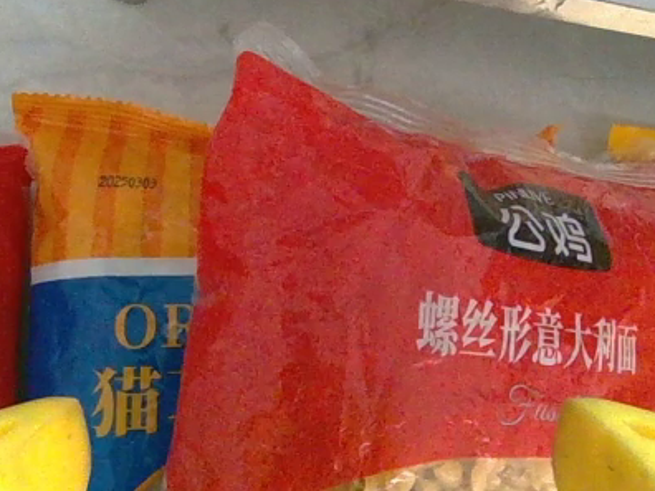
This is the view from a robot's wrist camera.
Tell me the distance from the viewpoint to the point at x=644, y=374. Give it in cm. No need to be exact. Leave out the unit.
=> 18
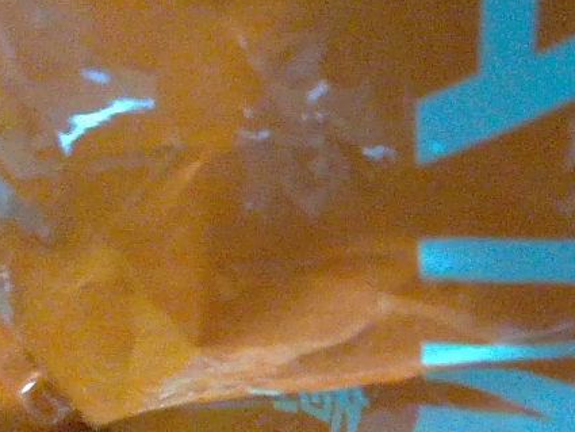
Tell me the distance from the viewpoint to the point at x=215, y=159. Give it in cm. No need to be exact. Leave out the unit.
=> 6
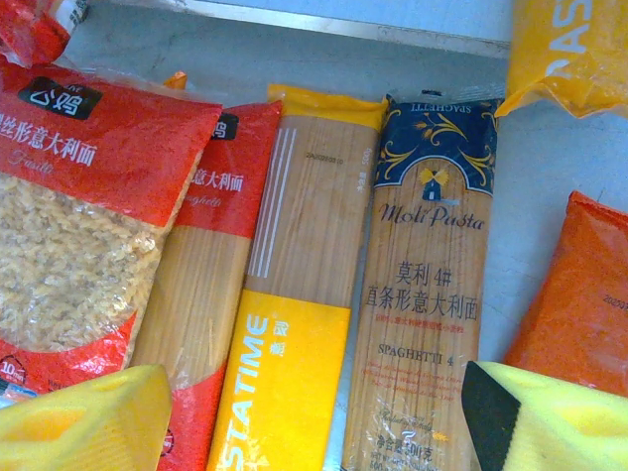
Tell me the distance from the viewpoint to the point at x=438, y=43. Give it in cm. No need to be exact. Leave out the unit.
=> 25
